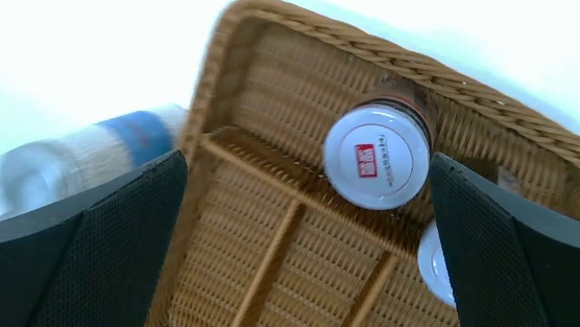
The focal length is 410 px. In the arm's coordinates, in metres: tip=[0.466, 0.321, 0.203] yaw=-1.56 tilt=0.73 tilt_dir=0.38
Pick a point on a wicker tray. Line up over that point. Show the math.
Wicker tray: pixel (271, 83)
Where the gripper would land: (361, 113)
Offset right in the image ≈ -0.101 m
Offset up in the image ≈ 0.000 m
Image right, in the arm's axes = (cos(yaw), sin(yaw)) = (cos(-1.56), sin(-1.56)) = (0.011, -1.000)
Image up, in the arm's axes = (-sin(yaw), cos(yaw)) = (1.000, 0.011)
Move = offset right × image right + offset up × image up = -0.101 × (0.011, -1.000) + 0.000 × (1.000, 0.011) = (-0.001, 0.101) m
Goal = tip + move = (0.466, 0.321) + (-0.001, 0.101) = (0.465, 0.422) m
Distance to move = √((-0.001)² + 0.101²) = 0.101 m
Lined up before moving (within 0.02 m)? 0.101 ≥ 0.02, so no
